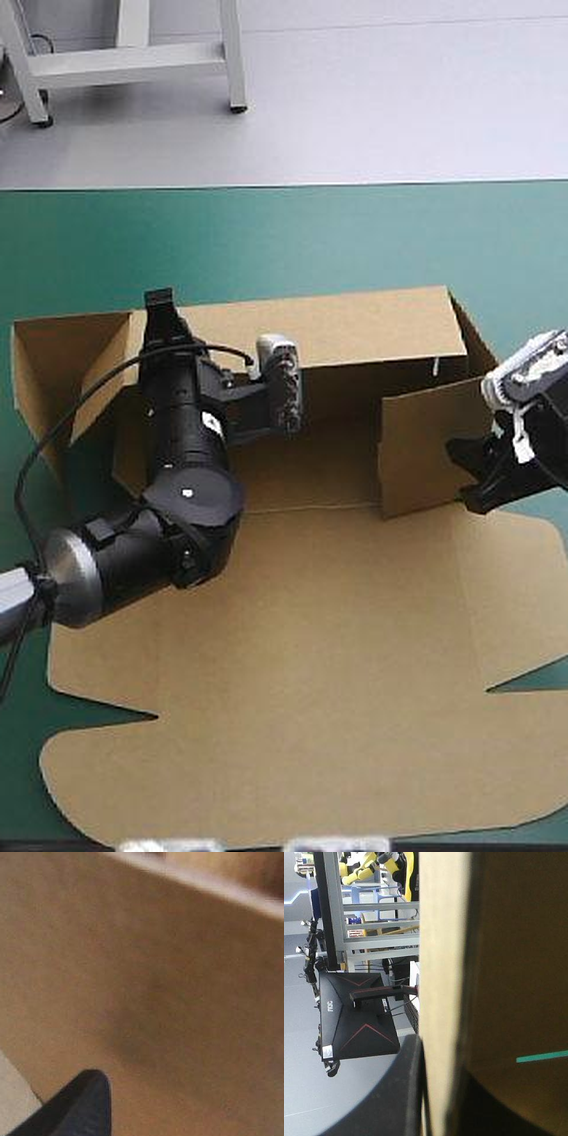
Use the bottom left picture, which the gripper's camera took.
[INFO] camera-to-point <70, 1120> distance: 98 millimetres
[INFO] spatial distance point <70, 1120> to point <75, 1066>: 64 millimetres
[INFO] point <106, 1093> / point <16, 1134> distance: 27 millimetres
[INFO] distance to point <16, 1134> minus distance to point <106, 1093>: -24 millimetres
